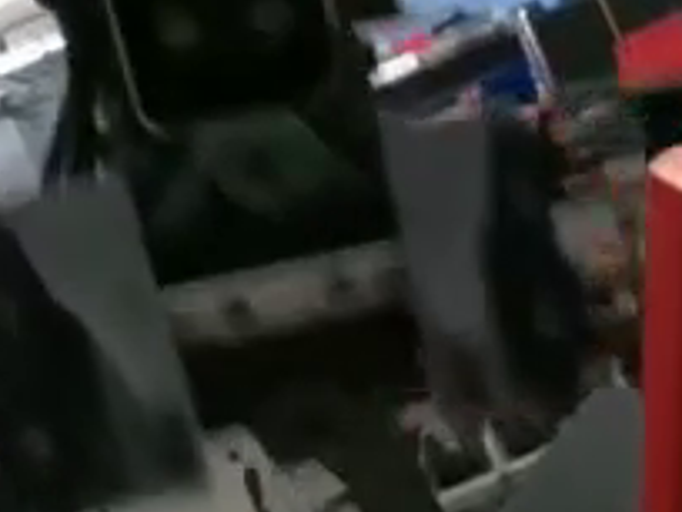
<question>Need depth of pixel (x=35, y=292) from the camera.</question>
<answer>20.2 cm.</answer>
<question>please estimate depth for pixel (x=603, y=262)</question>
<answer>22.4 cm.</answer>
<question>Range to pixel (x=342, y=423)?</question>
<answer>23.4 cm.</answer>
